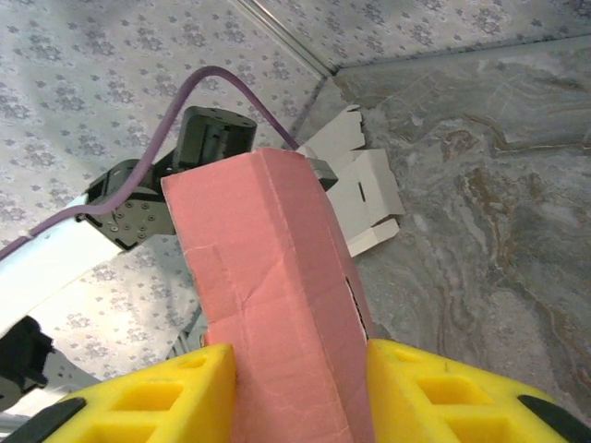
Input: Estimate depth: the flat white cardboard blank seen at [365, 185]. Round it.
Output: approx. 0.55 m
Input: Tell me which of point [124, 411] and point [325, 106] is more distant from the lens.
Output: point [325, 106]
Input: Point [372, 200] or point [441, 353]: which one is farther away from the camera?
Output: point [372, 200]
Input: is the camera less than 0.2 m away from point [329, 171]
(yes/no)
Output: no
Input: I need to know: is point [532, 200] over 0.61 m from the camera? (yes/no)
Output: no
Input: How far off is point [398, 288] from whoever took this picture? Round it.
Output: approx. 0.46 m
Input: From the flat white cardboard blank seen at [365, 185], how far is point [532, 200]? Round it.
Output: approx. 0.23 m
